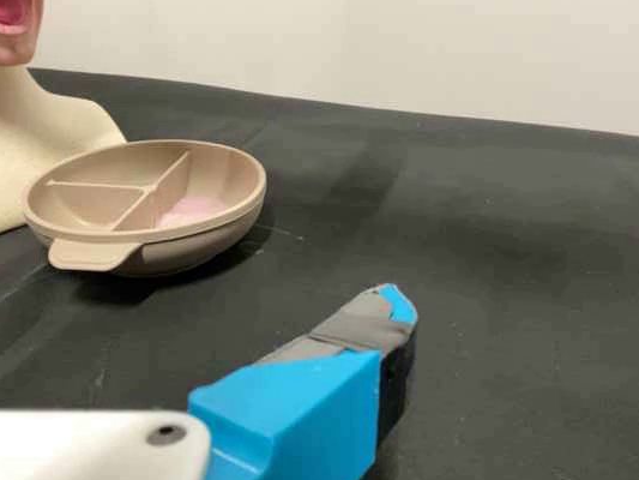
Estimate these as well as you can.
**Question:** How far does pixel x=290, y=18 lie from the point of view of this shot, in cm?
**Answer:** 65.6

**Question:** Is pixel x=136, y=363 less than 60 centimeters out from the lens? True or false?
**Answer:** True.

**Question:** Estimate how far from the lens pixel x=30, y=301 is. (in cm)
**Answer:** 35.1

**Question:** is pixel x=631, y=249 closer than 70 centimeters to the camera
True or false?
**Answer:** True.

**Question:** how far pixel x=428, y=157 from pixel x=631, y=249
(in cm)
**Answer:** 20.4

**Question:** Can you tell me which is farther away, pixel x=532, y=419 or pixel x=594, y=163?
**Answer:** pixel x=594, y=163

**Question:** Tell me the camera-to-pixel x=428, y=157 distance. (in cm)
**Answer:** 52.5

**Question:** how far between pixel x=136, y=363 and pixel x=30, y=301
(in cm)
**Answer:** 10.4

